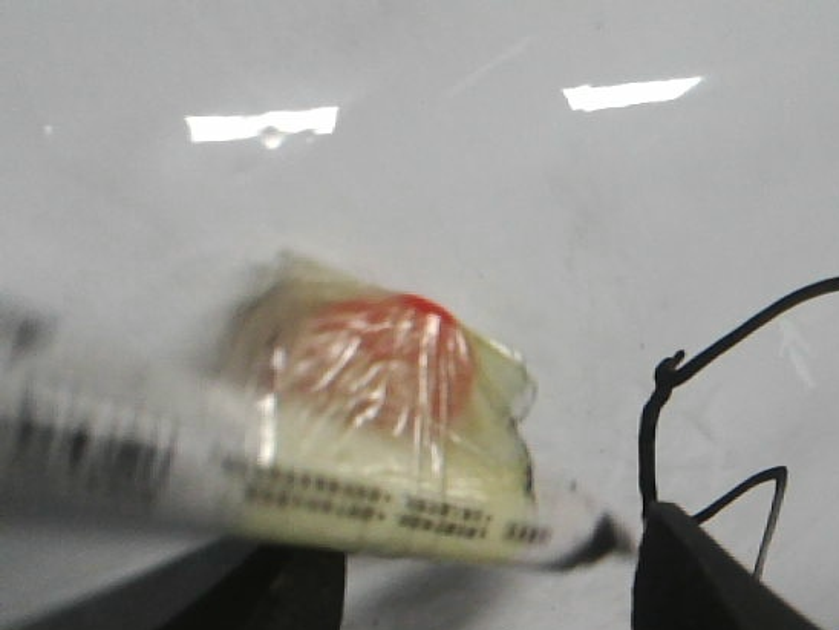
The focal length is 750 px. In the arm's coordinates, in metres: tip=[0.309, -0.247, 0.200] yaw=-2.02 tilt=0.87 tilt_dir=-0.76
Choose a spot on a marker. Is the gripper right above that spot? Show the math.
Marker: at (385, 477)
Where the gripper would land: (488, 552)
Error right in the image ≈ -0.023 m
Error up in the image ≈ 0.003 m
Image right, in the arm's axes = (cos(yaw), sin(yaw)) = (cos(-2.02), sin(-2.02)) = (-0.434, -0.901)
Image up, in the arm's axes = (-sin(yaw), cos(yaw)) = (0.901, -0.434)
Move = error right · image right + error up · image up = -0.023 · (-0.434, -0.901) + 0.003 · (0.901, -0.434) = (0.013, 0.019) m
Target = tip + move = (0.309, -0.247) + (0.013, 0.019) = (0.322, -0.228) m
Distance to move = √(0.013² + 0.019²) = 0.023 m
Lined up (within 0.02 m)? 0.023 ≥ 0.02, so no
